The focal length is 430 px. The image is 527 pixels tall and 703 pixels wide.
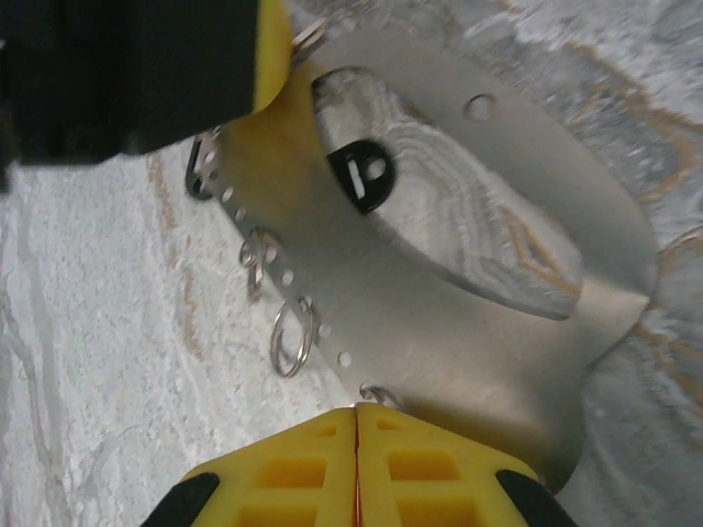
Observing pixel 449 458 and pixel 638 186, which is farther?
pixel 638 186

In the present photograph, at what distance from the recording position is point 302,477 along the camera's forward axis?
0.241 ft

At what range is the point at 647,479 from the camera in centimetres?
8.2

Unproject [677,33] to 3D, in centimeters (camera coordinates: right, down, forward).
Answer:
(7.1, -5.1, 9.4)

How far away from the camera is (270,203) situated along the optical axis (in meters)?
0.143

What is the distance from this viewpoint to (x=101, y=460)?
166 mm

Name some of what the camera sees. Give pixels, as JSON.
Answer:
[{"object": "keyring", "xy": [439, 318]}, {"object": "small ring", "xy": [379, 393]}]

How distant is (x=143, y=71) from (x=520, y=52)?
0.303ft

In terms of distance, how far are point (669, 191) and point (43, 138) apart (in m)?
0.132

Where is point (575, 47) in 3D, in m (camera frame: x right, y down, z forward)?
(0.054, -0.053, 0.104)

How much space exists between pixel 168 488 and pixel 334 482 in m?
0.112

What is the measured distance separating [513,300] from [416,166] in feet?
0.149

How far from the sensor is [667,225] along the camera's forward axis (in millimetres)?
88

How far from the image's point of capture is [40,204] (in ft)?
0.757

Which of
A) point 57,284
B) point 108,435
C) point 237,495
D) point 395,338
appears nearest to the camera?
point 237,495

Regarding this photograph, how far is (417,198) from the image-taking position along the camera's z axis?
11.8cm

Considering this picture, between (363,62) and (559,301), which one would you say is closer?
(559,301)

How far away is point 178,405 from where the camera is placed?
15.0 centimetres
